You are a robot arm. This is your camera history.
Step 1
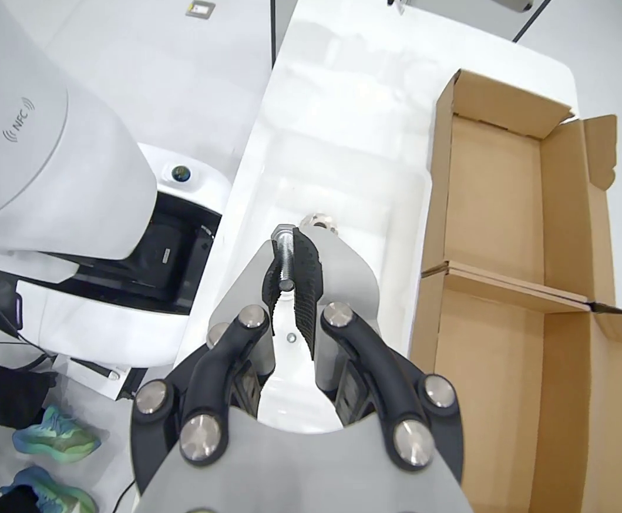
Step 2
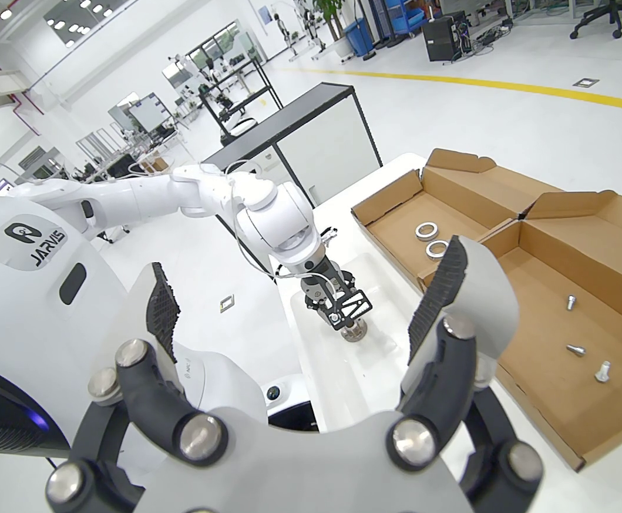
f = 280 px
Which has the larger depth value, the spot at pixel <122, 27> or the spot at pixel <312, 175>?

spot at pixel <122, 27>

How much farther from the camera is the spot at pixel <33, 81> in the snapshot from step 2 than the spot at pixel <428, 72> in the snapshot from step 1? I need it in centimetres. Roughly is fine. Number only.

447

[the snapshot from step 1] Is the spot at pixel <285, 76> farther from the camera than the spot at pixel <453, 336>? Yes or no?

yes

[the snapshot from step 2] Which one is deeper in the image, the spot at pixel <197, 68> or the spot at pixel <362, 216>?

spot at pixel <197, 68>

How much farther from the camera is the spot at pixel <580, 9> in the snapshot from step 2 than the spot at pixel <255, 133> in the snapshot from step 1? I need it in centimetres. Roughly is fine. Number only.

206

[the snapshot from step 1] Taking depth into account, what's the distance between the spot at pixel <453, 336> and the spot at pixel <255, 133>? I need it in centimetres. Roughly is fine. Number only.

41

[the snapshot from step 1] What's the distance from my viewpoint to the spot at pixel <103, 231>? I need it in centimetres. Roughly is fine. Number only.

34

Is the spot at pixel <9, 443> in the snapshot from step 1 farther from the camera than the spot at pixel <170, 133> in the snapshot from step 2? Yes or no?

no

